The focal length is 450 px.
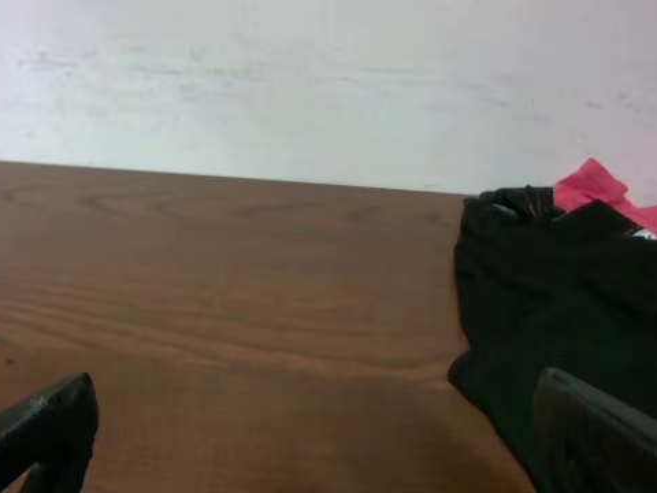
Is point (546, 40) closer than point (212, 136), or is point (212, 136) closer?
point (546, 40)

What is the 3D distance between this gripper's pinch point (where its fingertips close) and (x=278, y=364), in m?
0.24

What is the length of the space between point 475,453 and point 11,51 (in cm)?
68.7

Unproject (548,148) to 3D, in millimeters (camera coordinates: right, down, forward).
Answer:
(280, -125, 576)

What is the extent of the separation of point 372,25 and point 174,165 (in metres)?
0.32

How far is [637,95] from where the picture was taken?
539 millimetres

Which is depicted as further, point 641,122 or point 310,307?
point 641,122

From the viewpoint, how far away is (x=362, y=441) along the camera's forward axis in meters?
0.28

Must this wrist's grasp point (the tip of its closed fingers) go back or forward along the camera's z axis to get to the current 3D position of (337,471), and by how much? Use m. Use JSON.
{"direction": "forward", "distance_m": 0.164}

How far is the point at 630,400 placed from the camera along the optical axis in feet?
0.95

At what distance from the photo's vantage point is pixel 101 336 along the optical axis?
0.34 meters

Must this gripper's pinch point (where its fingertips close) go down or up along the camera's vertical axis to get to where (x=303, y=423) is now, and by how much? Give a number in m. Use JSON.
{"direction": "down", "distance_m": 0.079}

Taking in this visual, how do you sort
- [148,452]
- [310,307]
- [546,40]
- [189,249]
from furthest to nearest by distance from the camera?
[546,40]
[189,249]
[310,307]
[148,452]

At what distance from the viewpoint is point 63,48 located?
54.6cm

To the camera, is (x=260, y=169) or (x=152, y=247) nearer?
(x=152, y=247)

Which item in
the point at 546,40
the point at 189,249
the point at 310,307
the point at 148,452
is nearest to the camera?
the point at 148,452

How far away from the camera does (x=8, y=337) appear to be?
1.081 ft

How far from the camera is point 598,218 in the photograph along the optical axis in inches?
19.56

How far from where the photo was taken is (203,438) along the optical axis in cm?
27.0

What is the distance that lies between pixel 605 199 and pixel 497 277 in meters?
0.25

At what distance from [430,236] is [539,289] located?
14.4cm

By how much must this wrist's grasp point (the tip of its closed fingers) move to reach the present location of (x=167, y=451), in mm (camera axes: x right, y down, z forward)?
(-92, 88, 166)

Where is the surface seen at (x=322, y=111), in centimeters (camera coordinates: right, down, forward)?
(-0.8, -17.3, 56.8)

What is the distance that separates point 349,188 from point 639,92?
0.36 metres

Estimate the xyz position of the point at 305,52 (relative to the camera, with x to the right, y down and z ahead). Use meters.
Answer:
(-0.028, -0.234, 0.533)

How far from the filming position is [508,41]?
0.52 metres

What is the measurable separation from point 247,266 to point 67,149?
0.38m
